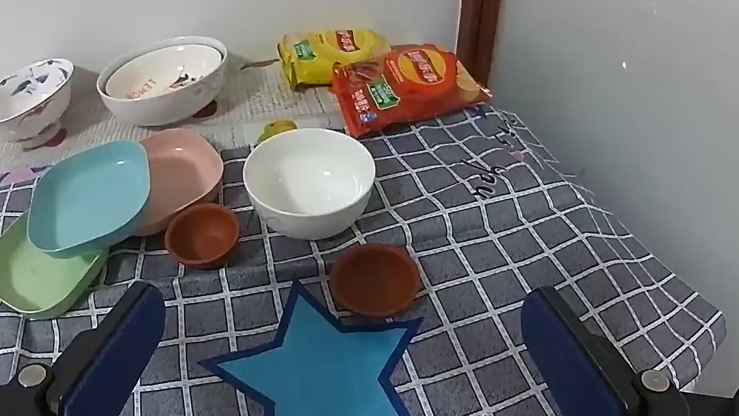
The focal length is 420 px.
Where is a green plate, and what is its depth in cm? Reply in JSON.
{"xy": [37, 276], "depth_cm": 34.1}
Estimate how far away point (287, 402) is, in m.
0.275
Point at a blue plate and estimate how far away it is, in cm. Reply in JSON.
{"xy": [89, 197], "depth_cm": 38.8}
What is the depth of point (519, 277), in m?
0.356
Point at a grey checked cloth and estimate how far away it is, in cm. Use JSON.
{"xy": [506, 249], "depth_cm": 38.3}
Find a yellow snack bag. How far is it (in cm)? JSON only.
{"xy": [332, 53], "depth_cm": 60.7}
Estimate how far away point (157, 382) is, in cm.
28.0
